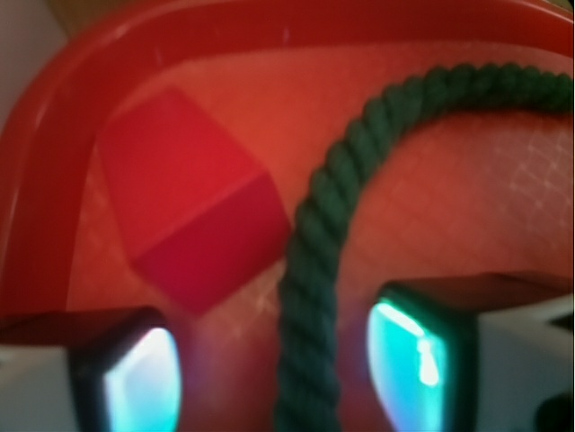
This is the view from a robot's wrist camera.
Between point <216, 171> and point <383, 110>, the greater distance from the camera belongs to point <383, 110>.
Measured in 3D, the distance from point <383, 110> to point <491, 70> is 41 millimetres.
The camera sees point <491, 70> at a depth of 86 millimetres.
